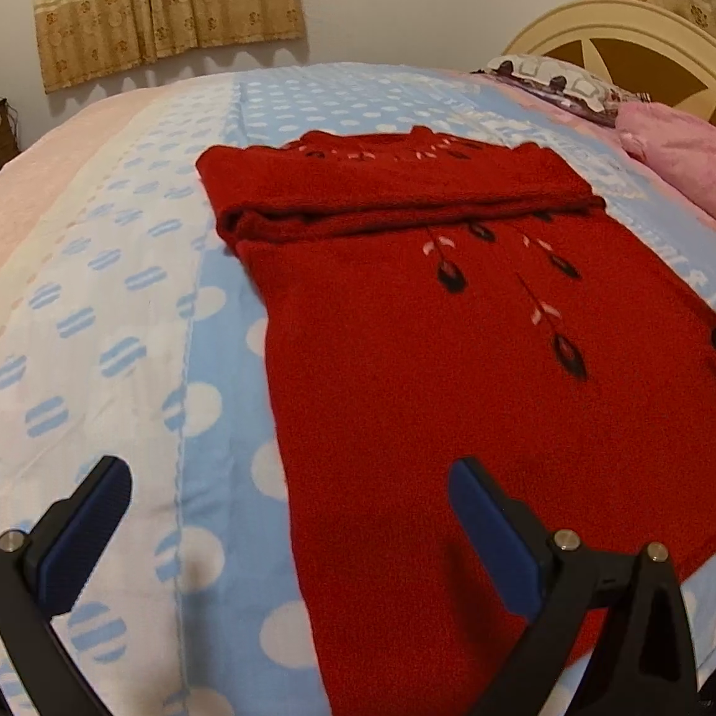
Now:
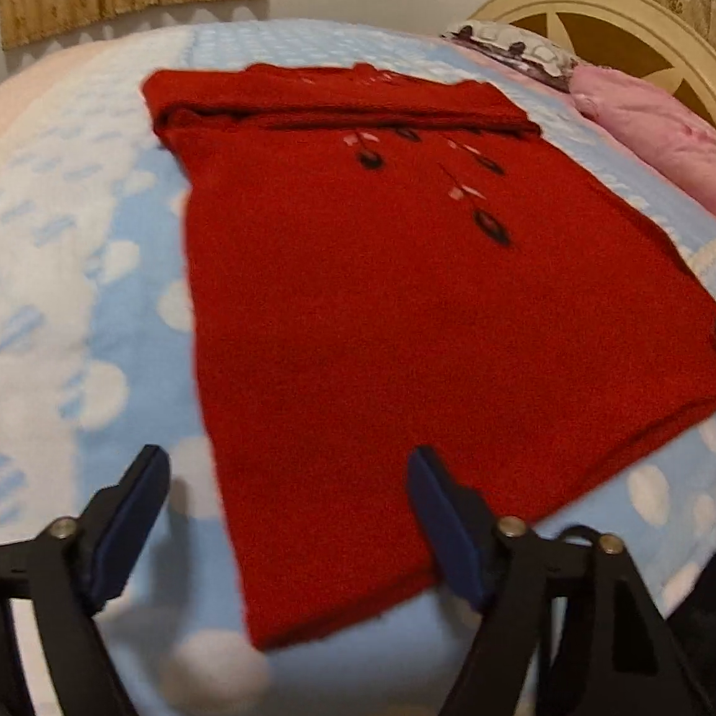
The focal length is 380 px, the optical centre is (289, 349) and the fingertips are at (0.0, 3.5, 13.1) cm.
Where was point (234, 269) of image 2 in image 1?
[324, 432]
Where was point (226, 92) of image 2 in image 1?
[293, 188]
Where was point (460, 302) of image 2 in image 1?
[540, 465]
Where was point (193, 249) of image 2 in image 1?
[280, 406]
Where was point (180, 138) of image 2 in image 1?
[251, 254]
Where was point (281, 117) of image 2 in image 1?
[353, 219]
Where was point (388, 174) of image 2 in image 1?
[467, 295]
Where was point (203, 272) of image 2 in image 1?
[293, 435]
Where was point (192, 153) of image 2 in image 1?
[266, 277]
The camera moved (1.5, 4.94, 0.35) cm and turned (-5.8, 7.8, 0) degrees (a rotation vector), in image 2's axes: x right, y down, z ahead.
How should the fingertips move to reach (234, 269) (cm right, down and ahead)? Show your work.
Same point in image 1: (324, 432)
Lens distortion: small
Corrected for the turn = (324, 432) rotated by (5.8, -7.8, 0) degrees = (272, 392)
Disparity in y = 392 - 269 = 123 px
Pixels from centre = 392 - 349 = 43 px
Depth = (focal length * move down - pixels from centre * move ahead) / disparity = (380 * 4.94 - 43 * 0.35) / 123 = (1877.2 - 15.05) / 123 = 1862.15 / 123 = 15.1 cm
Right of the camera = (x - centre x) * depth / focal length = (234 - 289) * 15.1 / 380 = -2.2 cm
Down from the camera = (y - centre y) * depth / focal length = (269 - 349) * 15.1 / 380 = -3.2 cm
Offset = (right, down, depth) - fingertips = (-2.2, -3.2, 15.1) - (0.0, 3.5, 13.1) = (-2.2, -6.7, 2.0) cm
Between the fingers? no
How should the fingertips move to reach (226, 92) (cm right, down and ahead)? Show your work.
Same point in image 1: (293, 188)
Lens distortion: too large to triangulate
Depth by eye: about 22.2 cm
Right of the camera: about -4.5 cm
Down from the camera: about -18.2 cm
Offset = (right, down, depth) - fingertips = (-4.5, -18.2, 22.2) - (0.0, 3.5, 13.1) = (-4.5, -21.7, 9.1) cm
Between the fingers? no
